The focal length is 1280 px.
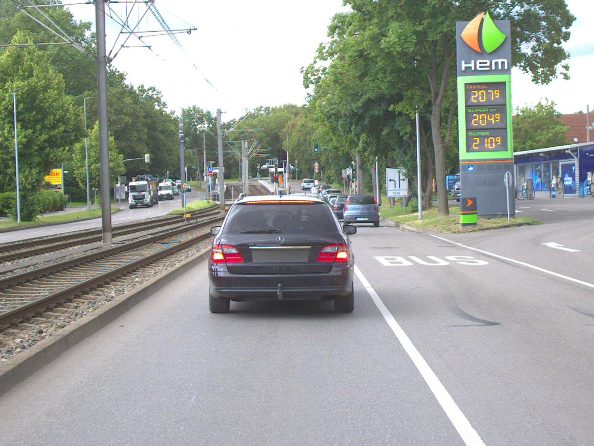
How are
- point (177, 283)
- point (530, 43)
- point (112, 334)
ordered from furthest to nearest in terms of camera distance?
point (530, 43) → point (177, 283) → point (112, 334)

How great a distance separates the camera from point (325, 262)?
14487mm

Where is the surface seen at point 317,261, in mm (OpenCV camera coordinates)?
(227, 431, 14475)

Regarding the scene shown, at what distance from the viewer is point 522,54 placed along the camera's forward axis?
48470mm

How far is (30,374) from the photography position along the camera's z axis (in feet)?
33.4

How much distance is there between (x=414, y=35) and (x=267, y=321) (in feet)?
116

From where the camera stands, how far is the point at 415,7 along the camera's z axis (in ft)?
168

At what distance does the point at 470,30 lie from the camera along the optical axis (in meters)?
48.5

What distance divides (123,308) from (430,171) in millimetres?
43126

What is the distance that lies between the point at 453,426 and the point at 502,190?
133ft

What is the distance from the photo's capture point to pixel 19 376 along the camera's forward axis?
389 inches

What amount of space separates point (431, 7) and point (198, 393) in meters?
42.2

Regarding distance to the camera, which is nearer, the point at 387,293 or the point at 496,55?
the point at 387,293

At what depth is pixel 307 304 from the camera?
14.6 m

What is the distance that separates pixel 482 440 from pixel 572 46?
4679 centimetres

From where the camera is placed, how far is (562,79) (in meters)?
54.1

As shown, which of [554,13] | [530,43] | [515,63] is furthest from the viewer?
[530,43]

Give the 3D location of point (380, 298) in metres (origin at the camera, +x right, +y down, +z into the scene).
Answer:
(1.22, 1.09, 18.64)

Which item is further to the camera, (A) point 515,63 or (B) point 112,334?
(A) point 515,63

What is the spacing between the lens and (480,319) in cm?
1548

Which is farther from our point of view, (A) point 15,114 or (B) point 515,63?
(A) point 15,114

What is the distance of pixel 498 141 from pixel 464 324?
34.2m

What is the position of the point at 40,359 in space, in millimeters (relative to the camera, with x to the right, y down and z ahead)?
(-2155, 1144, 10784)
